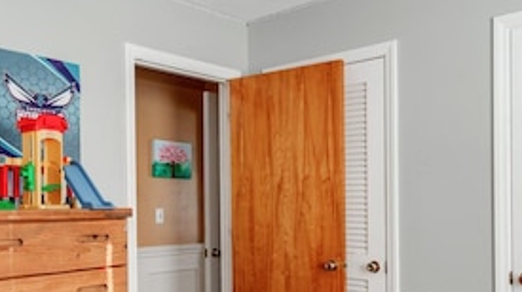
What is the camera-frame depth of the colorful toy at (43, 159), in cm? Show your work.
Edge pixels: (44, 112), (44, 207)
Physical size across the line of sight ≈ 36.5 cm
Apparent size = 207 − 112 = 95 px
Focal length ≈ 550 px
Depth = focal length × physical size / apparent size = 550 × 36.5 / 95 = 211.3 cm
